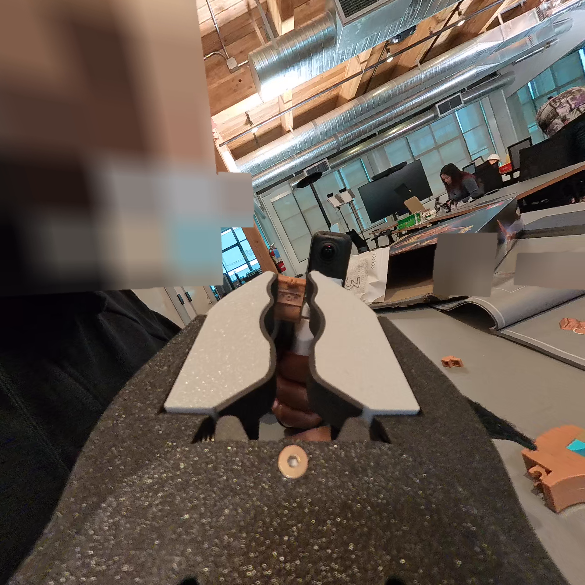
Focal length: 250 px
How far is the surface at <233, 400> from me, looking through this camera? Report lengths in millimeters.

roughly 65 millimeters

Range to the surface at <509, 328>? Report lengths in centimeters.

roughly 25 centimeters

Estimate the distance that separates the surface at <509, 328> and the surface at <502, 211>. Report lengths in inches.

roughly 13 inches

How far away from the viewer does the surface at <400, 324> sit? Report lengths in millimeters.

roughly 375 millimeters

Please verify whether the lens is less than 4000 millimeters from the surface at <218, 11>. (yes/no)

yes

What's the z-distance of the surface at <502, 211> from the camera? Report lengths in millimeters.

roughly 460 millimeters

